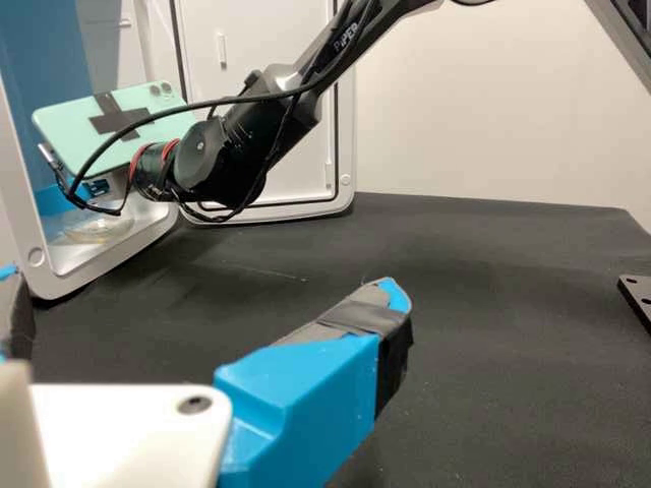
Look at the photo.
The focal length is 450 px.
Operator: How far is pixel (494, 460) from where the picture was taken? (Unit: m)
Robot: Approximately 0.293 meters.
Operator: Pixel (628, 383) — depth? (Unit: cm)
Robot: Maybe 36.0 centimeters.
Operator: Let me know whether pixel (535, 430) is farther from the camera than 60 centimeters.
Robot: nope
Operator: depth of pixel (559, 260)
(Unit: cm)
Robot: It's roughly 57.0 centimeters from the lens.
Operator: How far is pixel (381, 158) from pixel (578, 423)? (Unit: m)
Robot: Straight line: 0.586 meters.
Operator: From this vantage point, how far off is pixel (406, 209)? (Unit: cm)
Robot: Close to 76.4 centimeters.
